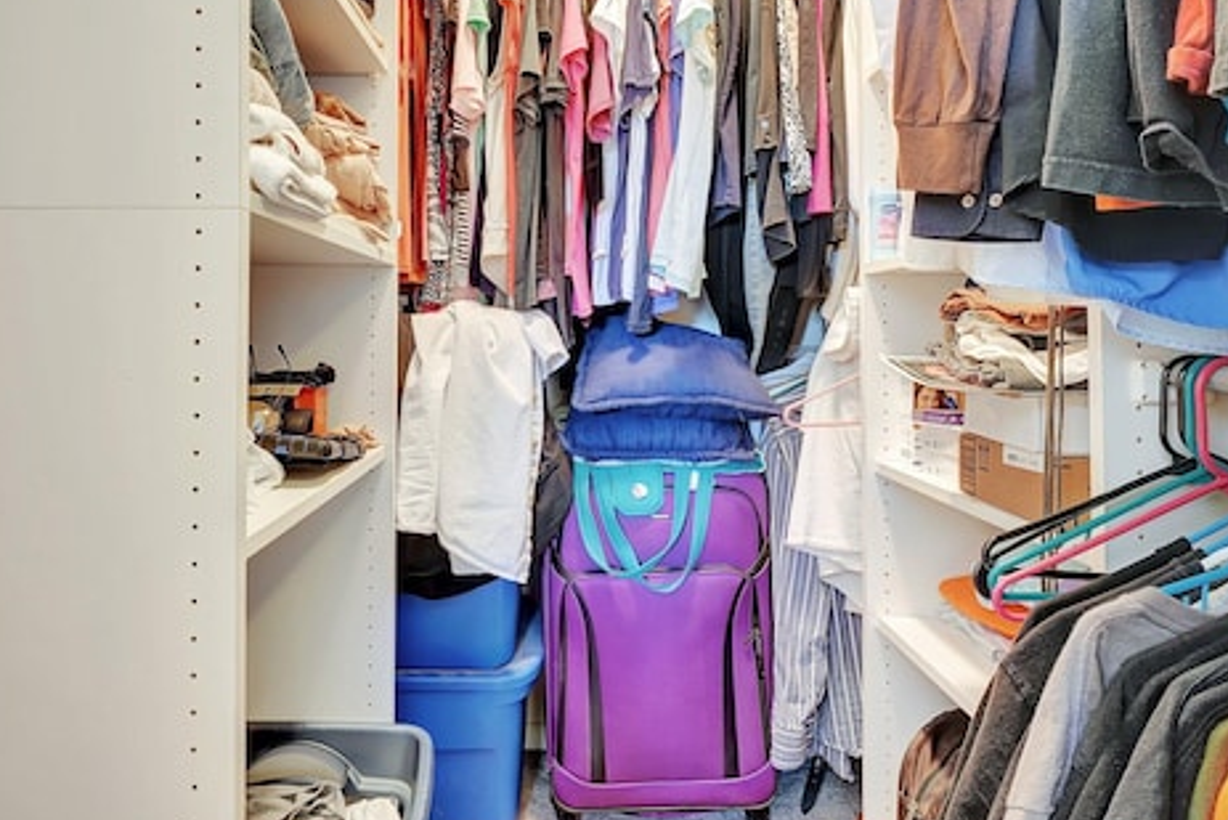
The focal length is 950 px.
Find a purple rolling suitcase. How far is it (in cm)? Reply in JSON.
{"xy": [661, 643], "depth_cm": 180.4}
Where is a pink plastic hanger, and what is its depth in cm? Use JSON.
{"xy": [1152, 510], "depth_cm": 109.4}
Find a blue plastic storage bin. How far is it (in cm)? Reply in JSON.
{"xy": [473, 749], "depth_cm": 175.1}
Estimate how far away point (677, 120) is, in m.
1.89
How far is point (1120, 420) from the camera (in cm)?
113.0
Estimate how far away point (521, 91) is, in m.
1.86
